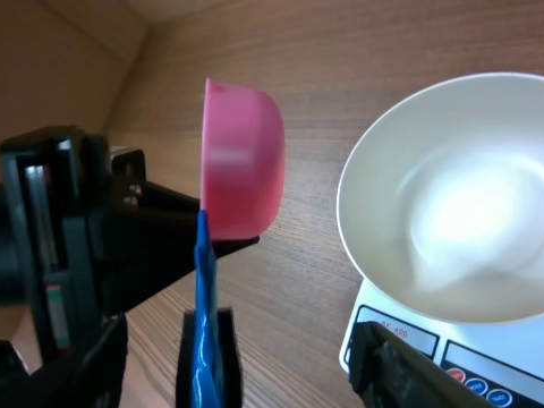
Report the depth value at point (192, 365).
8.7 cm

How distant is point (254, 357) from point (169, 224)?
30.3 cm

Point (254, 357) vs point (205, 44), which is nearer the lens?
Point (254, 357)

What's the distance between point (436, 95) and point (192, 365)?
26.5 cm

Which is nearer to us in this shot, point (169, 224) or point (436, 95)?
Point (169, 224)

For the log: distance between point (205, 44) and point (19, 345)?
72.8 cm

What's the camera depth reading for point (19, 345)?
73.5 cm

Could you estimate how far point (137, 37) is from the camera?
83.3 cm

